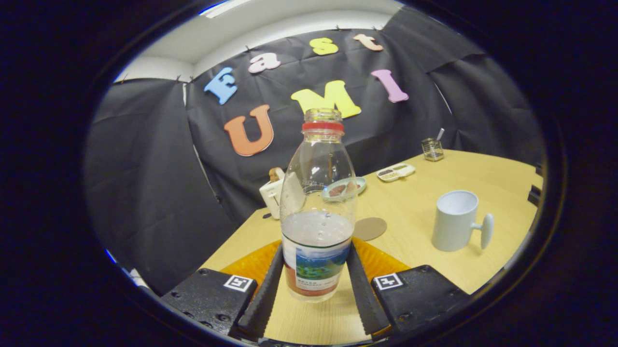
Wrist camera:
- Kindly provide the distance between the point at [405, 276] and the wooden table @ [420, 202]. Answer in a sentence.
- I'd say 41.4 cm.
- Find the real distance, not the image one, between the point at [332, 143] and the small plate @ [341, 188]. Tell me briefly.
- Best guess: 3.5 cm.
